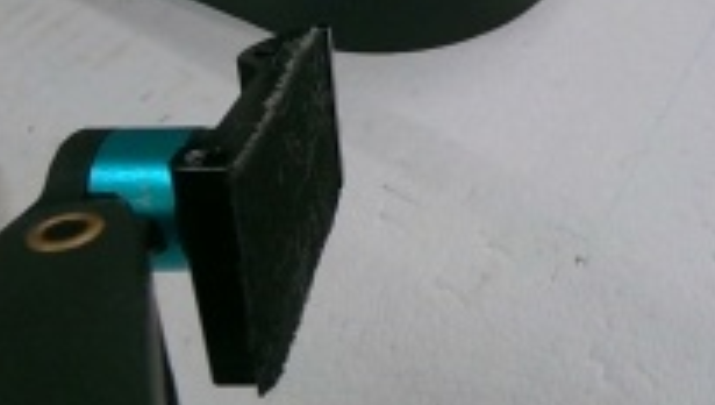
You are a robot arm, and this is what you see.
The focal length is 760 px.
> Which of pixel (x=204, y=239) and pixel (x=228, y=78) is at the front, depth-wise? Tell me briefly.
From the camera's viewpoint, the closer of pixel (x=204, y=239) and pixel (x=228, y=78) is pixel (x=204, y=239).
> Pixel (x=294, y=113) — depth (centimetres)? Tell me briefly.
Measured from the camera, pixel (x=294, y=113) is 9.7 cm away.
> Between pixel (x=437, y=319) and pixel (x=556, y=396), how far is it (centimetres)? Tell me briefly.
Measured in 3D, the distance from pixel (x=556, y=396) to pixel (x=437, y=319) is 3.7 cm.
